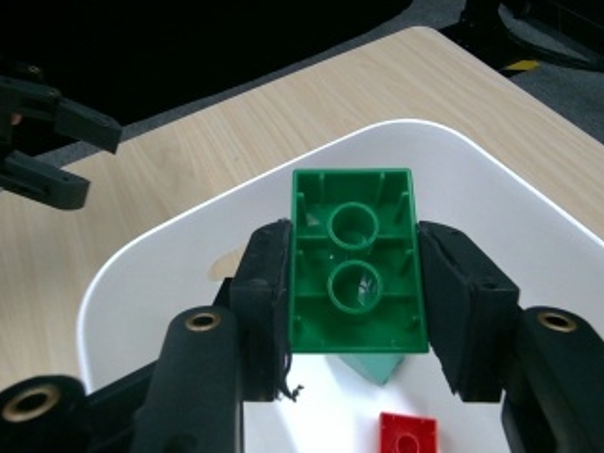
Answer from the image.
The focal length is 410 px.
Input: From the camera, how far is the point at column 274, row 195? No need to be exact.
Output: 19 cm.
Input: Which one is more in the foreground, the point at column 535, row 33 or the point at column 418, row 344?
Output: The point at column 418, row 344.
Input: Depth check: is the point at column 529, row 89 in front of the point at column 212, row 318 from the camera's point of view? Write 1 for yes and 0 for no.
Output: 0
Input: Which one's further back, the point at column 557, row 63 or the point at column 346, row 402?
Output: The point at column 557, row 63.
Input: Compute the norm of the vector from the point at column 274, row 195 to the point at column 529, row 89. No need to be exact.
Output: 144 cm.
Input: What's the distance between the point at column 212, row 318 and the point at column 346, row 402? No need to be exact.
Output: 22 cm.
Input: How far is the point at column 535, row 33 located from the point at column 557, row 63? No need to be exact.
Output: 22 cm.
